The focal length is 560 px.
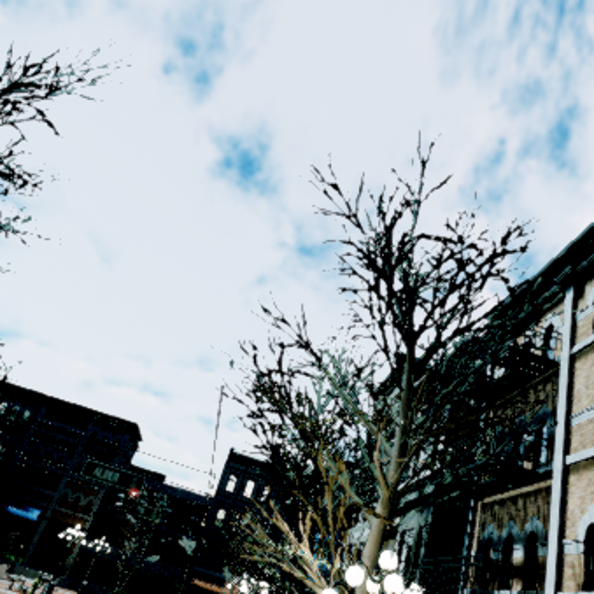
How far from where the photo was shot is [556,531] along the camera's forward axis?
1020cm

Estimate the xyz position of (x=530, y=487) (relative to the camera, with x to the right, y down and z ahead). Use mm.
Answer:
(5156, 4220, 11945)

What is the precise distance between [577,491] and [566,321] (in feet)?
13.0

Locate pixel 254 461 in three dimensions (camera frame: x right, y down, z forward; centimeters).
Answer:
(-358, 1481, 4999)

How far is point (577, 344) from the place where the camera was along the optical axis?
39.0 feet

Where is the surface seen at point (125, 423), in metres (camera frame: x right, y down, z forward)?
(-14.00, 10.52, 46.95)

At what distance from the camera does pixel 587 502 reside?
9826 millimetres

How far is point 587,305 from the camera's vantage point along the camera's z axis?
475 inches

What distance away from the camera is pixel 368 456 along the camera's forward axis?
9.76 meters

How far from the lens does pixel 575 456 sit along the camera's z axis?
1053cm

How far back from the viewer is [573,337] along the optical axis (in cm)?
1216

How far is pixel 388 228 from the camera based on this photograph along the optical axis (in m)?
9.39

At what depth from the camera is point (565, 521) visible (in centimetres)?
1027
